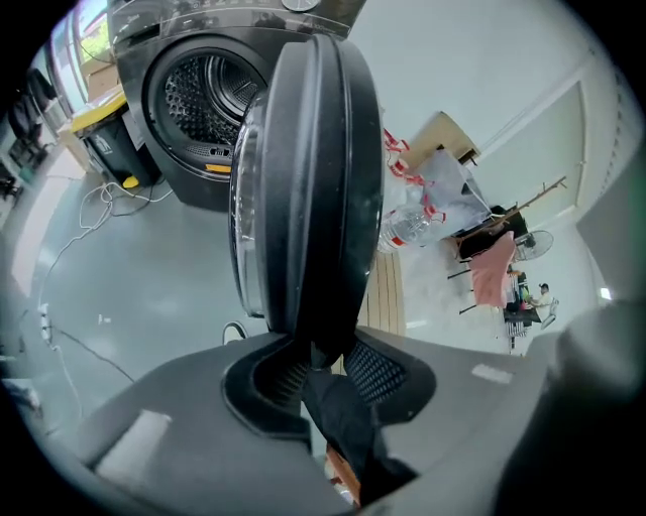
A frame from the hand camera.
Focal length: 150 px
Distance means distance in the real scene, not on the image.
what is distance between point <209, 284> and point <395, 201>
35.1 in
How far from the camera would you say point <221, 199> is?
21.5 in
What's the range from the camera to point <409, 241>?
38.1 in
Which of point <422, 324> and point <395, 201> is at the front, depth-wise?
Point <395, 201>
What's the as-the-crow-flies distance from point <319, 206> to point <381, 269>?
42.6 in
